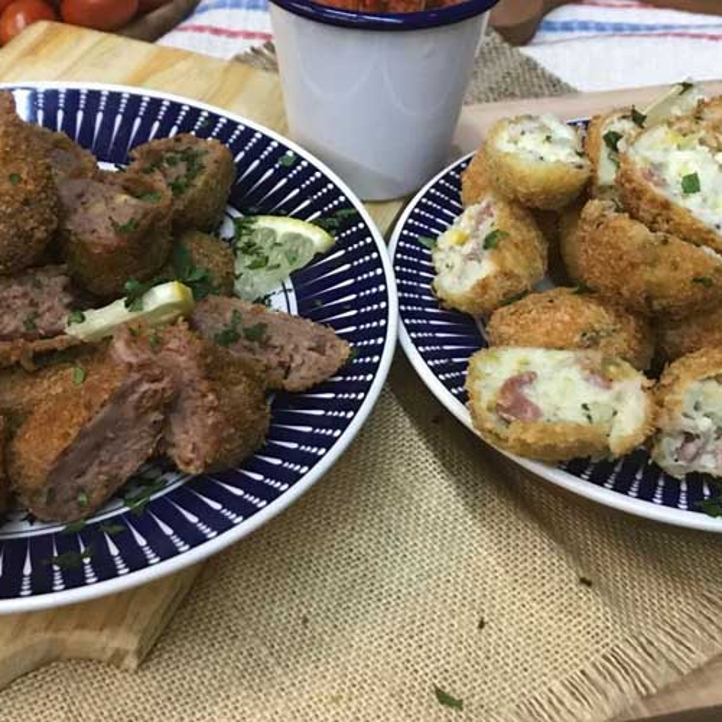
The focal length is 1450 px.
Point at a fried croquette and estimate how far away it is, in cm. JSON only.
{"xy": [558, 402], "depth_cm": 48.6}
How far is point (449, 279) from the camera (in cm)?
54.8
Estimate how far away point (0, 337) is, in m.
0.493
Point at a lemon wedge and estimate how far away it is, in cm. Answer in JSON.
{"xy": [139, 311], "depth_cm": 49.5}
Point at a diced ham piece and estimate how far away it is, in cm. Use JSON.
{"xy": [517, 399], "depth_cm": 48.7}
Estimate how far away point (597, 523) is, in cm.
51.6
